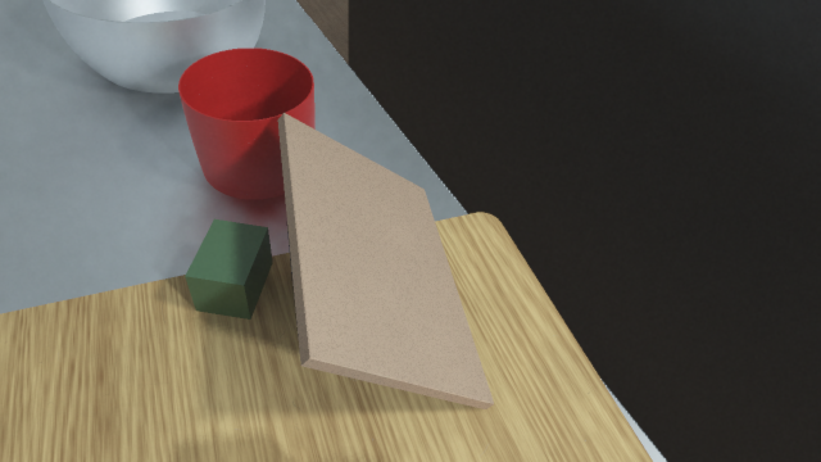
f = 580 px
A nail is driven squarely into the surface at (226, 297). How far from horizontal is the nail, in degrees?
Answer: 0
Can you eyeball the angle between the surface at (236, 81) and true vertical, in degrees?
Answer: 2
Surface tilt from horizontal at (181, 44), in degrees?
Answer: 85
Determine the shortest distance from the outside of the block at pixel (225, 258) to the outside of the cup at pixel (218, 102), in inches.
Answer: 2.1
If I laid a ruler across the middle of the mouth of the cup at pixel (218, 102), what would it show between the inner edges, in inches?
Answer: 3.5
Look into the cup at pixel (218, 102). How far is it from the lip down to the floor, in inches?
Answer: 2.6
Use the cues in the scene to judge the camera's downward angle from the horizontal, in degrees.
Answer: 47
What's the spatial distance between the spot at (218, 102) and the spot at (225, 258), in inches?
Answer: 6.4
